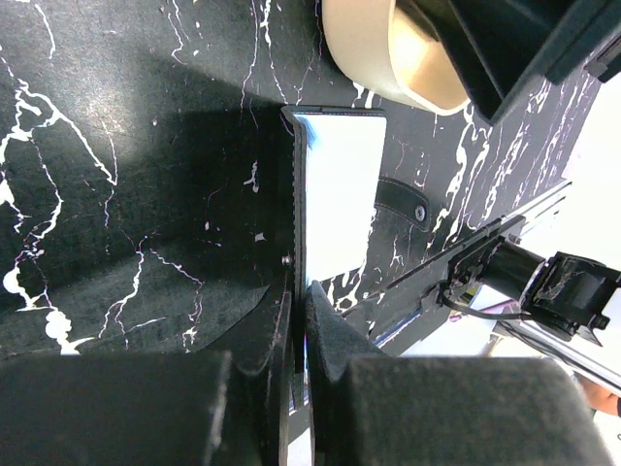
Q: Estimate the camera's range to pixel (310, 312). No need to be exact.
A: 10 cm
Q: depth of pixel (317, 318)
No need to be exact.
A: 10 cm
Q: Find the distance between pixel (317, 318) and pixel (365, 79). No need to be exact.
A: 12 cm
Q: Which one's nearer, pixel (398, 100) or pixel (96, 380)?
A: pixel (96, 380)
